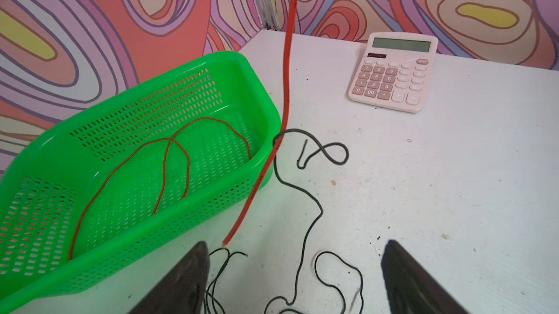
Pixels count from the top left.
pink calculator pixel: <393, 72>
